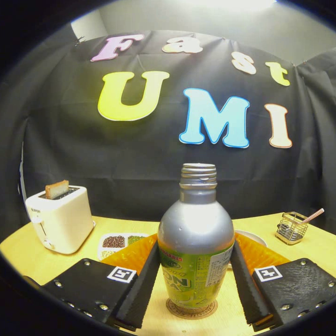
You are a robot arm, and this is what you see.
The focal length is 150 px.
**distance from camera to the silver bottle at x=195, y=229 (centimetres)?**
9.1 centimetres.

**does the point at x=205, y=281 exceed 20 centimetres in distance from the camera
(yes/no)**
No.

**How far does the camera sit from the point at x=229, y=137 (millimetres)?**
593 millimetres.

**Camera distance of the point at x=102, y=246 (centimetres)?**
30.9 centimetres.

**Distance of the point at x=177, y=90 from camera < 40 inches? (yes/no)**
Yes.

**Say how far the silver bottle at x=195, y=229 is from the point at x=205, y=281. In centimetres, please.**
5.9 centimetres.

